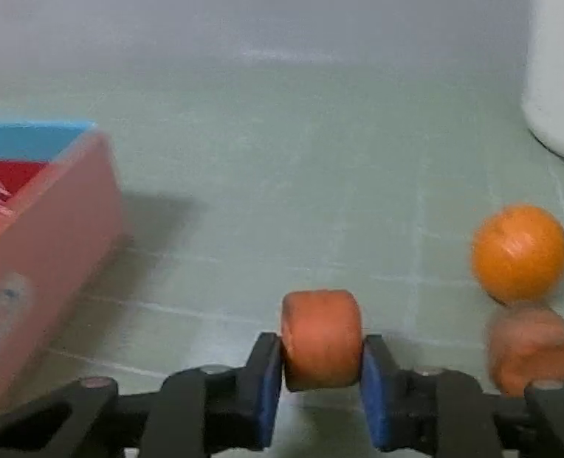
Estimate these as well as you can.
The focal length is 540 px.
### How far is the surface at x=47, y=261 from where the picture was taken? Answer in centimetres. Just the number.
20.0

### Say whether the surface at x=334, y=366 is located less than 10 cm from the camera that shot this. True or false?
False

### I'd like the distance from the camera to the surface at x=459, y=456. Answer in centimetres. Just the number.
6.6

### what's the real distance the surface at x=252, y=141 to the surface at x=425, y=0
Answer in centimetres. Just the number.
16.6

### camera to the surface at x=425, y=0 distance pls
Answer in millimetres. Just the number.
362

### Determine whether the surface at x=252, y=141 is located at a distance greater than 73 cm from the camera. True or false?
False

